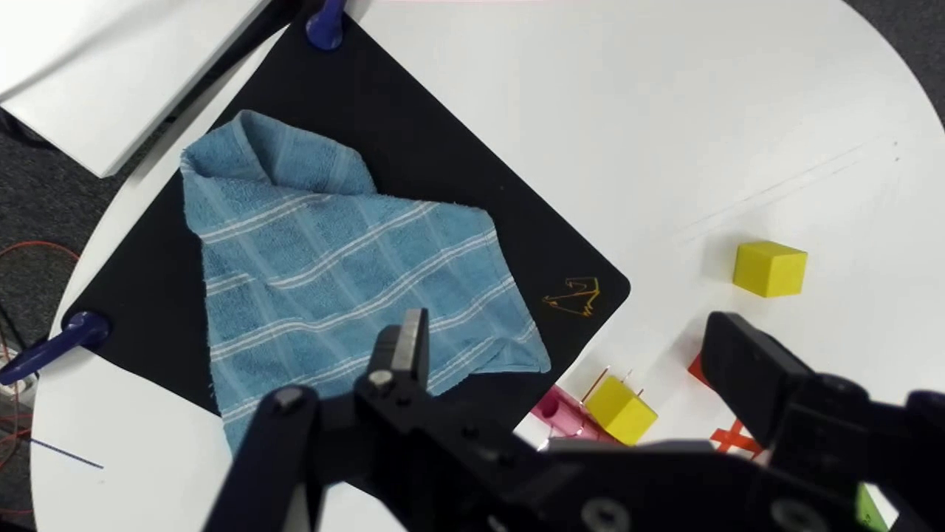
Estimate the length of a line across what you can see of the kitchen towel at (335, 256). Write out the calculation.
Real size ≈ 27.0 cm
Opposite edges: (206, 289), (489, 217)
Apparent size = √((489 - 206)² + (289 - 217)²) = 292 px
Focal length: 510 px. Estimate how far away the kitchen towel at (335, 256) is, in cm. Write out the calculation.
Distance from the camera = focal length · real size / apparent size = 510 · 27.0 / 292 = 47.2 cm
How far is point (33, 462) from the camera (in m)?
0.474
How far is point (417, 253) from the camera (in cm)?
48.4
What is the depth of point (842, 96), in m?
0.563
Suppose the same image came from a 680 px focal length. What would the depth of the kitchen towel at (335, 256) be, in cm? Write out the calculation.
Distance from the camera = focal length · real size / apparent size = 680 · 27.0 / 292 = 62.9 cm
